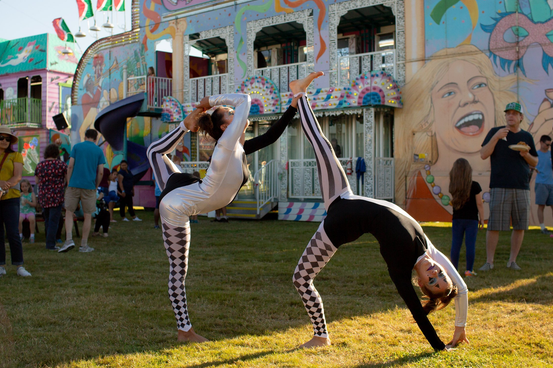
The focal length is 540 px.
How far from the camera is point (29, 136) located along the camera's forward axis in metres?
27.1

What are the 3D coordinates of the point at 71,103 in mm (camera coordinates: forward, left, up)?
(23004, 8791, 3448)

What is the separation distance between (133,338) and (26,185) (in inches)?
260

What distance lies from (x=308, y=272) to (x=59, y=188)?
605 cm

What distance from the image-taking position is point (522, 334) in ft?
13.3

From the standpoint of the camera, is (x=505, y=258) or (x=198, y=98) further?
(x=198, y=98)

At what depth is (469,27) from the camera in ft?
44.9

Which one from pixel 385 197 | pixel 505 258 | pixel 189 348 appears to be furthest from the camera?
pixel 385 197

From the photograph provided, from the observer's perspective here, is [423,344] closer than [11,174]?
Yes

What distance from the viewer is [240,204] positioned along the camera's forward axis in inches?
625

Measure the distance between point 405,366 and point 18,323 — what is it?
3076 millimetres

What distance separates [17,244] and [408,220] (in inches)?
200

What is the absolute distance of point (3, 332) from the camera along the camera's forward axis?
413 cm

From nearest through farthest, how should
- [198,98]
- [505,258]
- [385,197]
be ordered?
[505,258]
[385,197]
[198,98]

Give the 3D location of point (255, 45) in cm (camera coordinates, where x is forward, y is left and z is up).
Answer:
(1957, 77, 507)

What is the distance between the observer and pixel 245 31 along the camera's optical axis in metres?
17.8

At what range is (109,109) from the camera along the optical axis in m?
19.0

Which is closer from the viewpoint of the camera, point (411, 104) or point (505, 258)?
point (505, 258)

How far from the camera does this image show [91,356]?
3624 mm

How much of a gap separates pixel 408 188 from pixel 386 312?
399 inches

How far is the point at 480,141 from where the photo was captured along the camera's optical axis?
13.6 meters

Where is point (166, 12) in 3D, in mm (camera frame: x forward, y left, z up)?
(19692, 4061, 6340)

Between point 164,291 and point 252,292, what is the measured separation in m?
0.93
